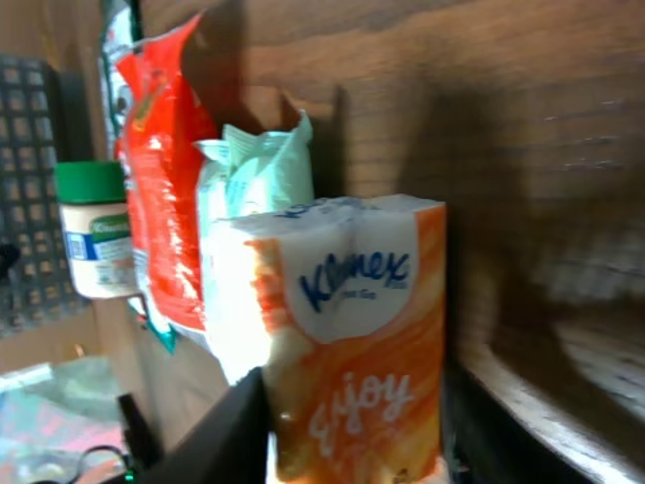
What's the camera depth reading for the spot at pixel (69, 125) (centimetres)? 58.7 centimetres
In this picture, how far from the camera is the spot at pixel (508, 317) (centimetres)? 9.4 centimetres
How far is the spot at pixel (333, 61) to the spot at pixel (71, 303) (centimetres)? 62.3 centimetres
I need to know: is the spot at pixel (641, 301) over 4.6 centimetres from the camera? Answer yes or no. Yes
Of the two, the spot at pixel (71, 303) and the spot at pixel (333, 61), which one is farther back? The spot at pixel (71, 303)
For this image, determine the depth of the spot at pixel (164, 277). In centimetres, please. 21.5 centimetres
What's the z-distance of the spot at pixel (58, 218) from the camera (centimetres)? 59.5 centimetres
